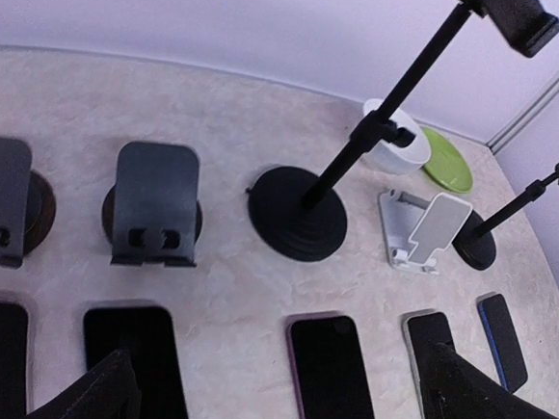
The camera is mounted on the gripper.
<question>What's the camera depth reading for the purple-edged phone @ (335, 374) in cm?</question>
<answer>27.4 centimetres</answer>
<question>What's the camera depth reading for point (153, 91) in cm?</question>
<answer>38.3 centimetres</answer>
<question>What's the camera depth reading for point (154, 104) in cm?</question>
<answer>37.3 centimetres</answer>
